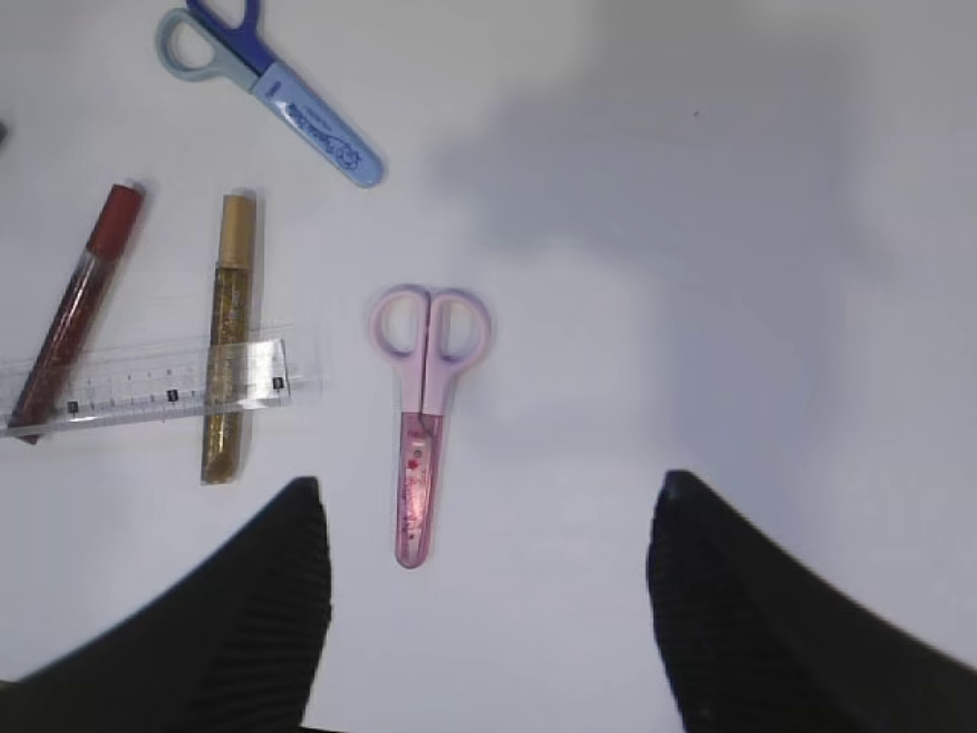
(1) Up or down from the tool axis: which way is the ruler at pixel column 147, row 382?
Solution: Shift down.
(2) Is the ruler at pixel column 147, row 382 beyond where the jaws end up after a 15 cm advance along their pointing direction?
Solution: yes
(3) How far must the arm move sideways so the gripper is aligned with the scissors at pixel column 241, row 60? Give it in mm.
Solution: Something like 102 mm to the left.
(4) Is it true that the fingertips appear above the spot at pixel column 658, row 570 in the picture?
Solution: Yes.
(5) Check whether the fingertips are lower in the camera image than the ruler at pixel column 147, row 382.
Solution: Yes.
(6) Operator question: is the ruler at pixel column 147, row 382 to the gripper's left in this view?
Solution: yes
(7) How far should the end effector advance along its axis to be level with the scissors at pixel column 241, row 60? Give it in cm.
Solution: 25.8 cm.
